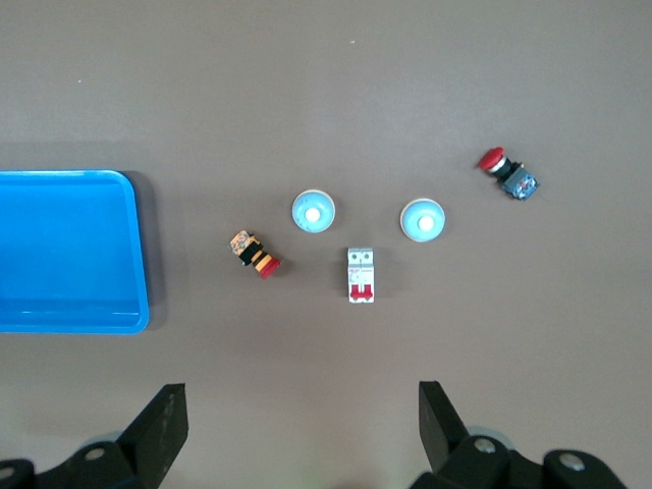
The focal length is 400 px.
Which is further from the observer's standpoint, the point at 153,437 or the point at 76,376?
the point at 76,376

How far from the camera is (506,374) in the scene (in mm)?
636

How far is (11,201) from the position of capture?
0.628 meters

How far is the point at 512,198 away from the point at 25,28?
750mm

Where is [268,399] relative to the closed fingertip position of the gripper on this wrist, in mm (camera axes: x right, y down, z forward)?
(-93, 207, 517)

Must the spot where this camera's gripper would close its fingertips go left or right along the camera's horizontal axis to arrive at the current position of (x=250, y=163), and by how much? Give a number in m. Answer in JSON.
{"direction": "left", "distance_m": 0.106}

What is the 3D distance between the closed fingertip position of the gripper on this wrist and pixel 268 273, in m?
0.436

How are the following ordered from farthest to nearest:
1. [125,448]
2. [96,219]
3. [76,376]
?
[76,376] → [96,219] → [125,448]

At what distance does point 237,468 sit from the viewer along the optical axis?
0.720m

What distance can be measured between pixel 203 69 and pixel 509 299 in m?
0.571

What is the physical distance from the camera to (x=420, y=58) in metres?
0.539

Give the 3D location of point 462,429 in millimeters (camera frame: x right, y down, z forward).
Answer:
(39, 54, 114)

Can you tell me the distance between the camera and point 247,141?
58.3 centimetres

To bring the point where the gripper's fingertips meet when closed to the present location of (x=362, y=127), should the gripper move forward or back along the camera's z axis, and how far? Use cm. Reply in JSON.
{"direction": "forward", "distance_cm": 40.2}

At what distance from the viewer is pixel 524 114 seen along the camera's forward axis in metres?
0.544

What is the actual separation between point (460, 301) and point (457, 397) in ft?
0.562

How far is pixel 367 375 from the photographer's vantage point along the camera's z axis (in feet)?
2.150

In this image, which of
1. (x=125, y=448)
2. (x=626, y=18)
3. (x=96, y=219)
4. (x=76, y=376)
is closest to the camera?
(x=125, y=448)

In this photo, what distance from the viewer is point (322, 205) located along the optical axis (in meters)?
0.566

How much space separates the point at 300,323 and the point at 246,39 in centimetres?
43.2

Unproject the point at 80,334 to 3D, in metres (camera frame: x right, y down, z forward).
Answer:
(-0.430, 0.154, 0.679)

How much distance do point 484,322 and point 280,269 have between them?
0.332 meters

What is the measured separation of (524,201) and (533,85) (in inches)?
6.25

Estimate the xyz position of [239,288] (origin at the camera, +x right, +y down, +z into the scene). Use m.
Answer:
(-0.143, 0.069, 0.637)

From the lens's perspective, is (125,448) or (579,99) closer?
(125,448)

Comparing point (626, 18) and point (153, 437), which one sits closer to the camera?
point (153, 437)

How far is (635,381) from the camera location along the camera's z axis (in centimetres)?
62.1
